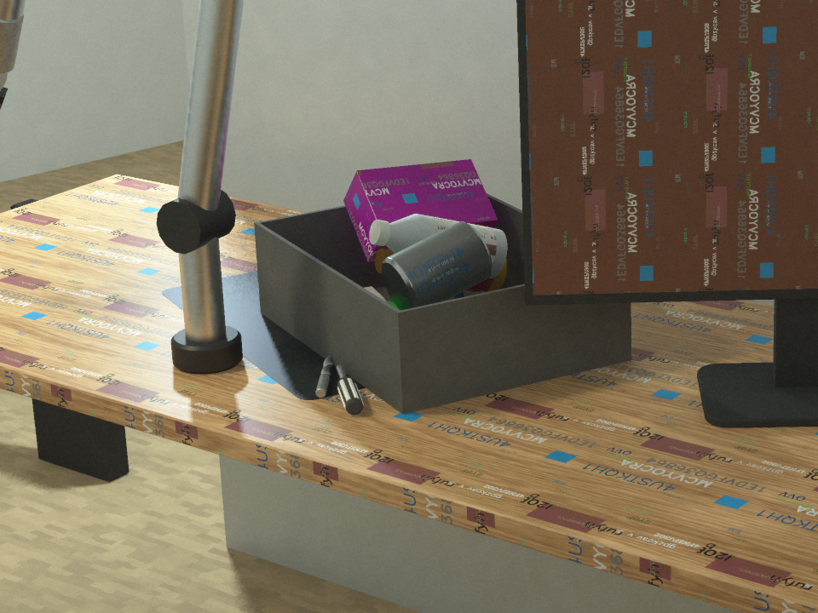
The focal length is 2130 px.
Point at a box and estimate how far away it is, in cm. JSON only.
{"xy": [417, 195], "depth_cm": 263.8}
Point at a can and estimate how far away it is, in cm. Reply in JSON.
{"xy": [437, 267], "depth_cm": 242.9}
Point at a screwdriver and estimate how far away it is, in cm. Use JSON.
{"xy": [348, 392], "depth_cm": 238.1}
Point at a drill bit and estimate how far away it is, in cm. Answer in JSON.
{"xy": [324, 378], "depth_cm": 244.9}
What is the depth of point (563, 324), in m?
2.433
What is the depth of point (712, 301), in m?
2.670
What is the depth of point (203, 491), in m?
3.957
